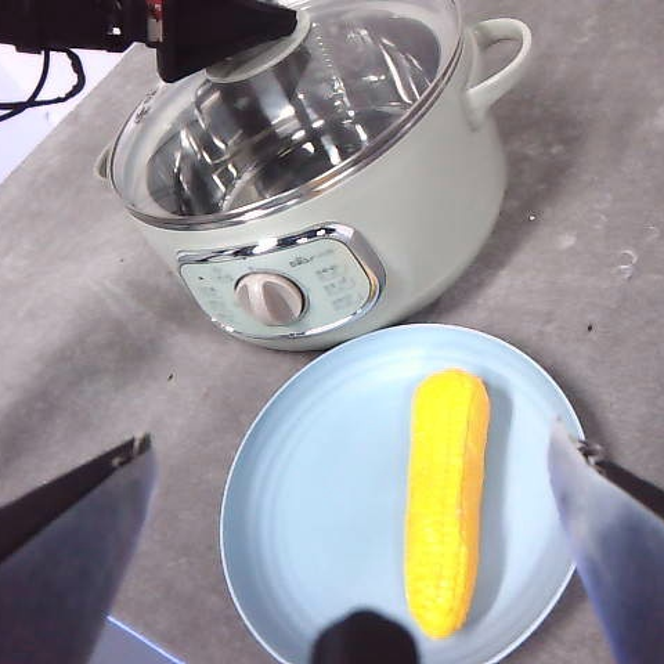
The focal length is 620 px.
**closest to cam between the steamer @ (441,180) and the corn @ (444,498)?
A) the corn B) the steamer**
A

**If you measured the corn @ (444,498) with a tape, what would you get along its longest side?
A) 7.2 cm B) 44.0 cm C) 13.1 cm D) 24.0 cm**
C

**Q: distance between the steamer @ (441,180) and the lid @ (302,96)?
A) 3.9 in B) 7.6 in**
B

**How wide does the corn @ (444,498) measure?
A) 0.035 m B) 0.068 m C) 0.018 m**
A

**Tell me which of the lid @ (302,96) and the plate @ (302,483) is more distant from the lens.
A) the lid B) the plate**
A

